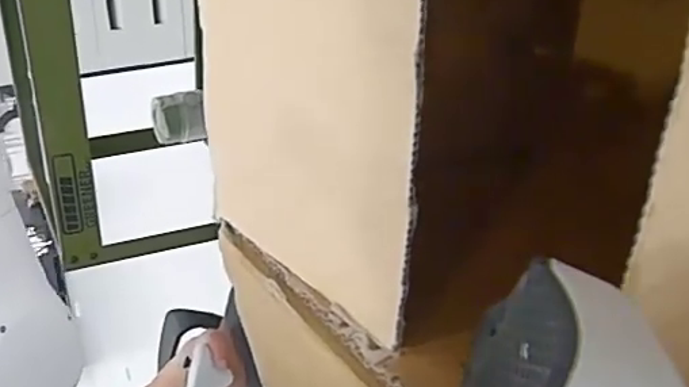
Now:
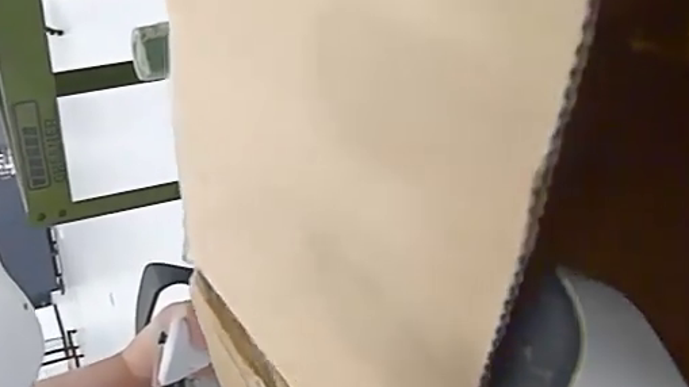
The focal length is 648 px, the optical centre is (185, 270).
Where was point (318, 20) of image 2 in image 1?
[304, 3]
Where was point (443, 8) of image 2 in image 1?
out of view
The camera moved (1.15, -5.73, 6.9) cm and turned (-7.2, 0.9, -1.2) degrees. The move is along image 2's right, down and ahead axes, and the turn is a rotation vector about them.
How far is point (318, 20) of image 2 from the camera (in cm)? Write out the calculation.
Match in image 1: (304, 3)
Lens distortion: small
Corrected for the turn = (304, 3) rotated by (7.2, -0.9, 1.2) degrees = (307, -94)
Disparity in y = -94 − 20 = -114 px
Pixels from centre = -94 − 270 = -364 px
Depth = (focal length × move down − pixels from centre × move ahead) ÷ disparity = (648 × (-5.73) − (-364) × 6.9) ÷ (-114) = (-3713.04 − (-2511.6)) ÷ (-114) = -1201.44 ÷ (-114) = 10.5 cm
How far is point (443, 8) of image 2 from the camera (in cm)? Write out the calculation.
Match in image 1: out of view, so can't triangulate
Estimated depth ≈ 7.5 cm
